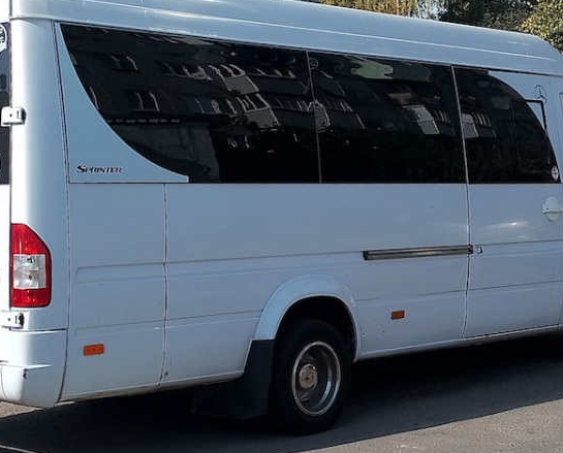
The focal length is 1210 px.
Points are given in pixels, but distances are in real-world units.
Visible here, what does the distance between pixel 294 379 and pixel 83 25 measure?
8.63 ft

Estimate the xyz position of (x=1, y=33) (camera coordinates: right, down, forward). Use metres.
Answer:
(-1.54, -1.07, 6.53)

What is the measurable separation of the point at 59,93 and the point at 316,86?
6.90ft

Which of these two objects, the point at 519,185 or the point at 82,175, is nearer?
the point at 82,175

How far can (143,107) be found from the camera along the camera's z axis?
690cm

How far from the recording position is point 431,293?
28.7ft

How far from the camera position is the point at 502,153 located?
948 cm

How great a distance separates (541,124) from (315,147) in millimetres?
2753

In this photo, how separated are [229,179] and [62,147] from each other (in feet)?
4.09

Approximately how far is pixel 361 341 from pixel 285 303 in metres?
0.86

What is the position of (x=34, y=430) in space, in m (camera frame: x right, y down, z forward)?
(-1.63, 1.35, 7.95)

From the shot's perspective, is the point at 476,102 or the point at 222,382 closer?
the point at 222,382

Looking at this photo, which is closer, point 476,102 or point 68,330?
point 68,330

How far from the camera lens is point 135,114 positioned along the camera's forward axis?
22.5 ft

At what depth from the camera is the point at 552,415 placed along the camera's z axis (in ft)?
28.0

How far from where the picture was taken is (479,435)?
7.89m

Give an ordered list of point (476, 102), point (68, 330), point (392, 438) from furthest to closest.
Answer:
point (476, 102)
point (392, 438)
point (68, 330)

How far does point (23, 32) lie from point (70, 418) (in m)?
3.05

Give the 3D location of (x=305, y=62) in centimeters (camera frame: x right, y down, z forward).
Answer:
(16, -109, 795)

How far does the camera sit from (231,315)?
7.30m

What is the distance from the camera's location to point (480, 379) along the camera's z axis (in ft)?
32.8

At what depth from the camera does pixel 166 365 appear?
6.99 meters

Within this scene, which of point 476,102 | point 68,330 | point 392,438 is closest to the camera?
point 68,330
